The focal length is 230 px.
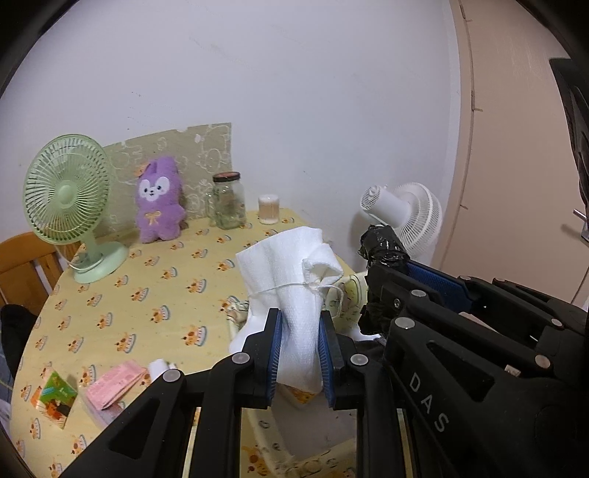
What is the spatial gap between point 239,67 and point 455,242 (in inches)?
48.14

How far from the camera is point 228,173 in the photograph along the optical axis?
0.545 meters

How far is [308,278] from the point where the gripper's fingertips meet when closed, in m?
0.033

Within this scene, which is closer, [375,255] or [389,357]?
[389,357]

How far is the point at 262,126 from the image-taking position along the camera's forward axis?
0.576m

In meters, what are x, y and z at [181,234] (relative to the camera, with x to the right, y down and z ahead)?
(-0.305, -0.060, 0.545)

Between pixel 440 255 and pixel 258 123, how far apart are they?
113.1cm

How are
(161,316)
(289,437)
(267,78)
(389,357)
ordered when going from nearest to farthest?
(389,357)
(289,437)
(161,316)
(267,78)

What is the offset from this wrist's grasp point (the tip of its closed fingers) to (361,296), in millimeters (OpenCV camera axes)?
(75, 11, 123)

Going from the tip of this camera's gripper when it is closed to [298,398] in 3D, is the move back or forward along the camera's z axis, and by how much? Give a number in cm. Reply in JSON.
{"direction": "forward", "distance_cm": 5.7}

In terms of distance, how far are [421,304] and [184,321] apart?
1.050 feet

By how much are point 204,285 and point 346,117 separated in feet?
2.200

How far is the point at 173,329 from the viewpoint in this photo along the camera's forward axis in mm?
286

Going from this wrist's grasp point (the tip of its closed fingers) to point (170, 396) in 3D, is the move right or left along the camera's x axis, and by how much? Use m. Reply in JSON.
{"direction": "left", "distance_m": 0.040}

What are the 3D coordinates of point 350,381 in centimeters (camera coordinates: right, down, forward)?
(1.9, 4.3, 6.8)

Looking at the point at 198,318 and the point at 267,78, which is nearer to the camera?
the point at 198,318

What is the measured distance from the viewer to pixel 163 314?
30.9 cm

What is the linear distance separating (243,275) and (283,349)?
0.177 ft

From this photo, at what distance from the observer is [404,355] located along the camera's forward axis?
0.202 ft

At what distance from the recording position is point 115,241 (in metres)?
0.504

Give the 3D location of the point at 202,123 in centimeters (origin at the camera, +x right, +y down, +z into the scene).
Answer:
(-26.1, -37.0, 50.8)

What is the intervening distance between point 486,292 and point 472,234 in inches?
43.68

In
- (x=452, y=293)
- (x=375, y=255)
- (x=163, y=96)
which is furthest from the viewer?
(x=163, y=96)

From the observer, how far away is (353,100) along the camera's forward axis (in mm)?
614

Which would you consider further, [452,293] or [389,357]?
[452,293]

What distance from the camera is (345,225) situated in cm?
86.6

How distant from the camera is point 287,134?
0.614 meters
